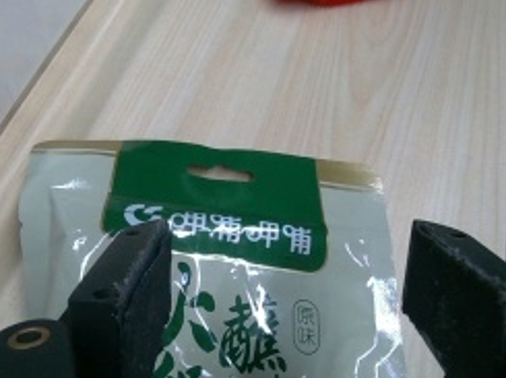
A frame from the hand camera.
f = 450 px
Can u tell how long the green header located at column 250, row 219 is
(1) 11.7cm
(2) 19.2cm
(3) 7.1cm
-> (3) 7.1cm
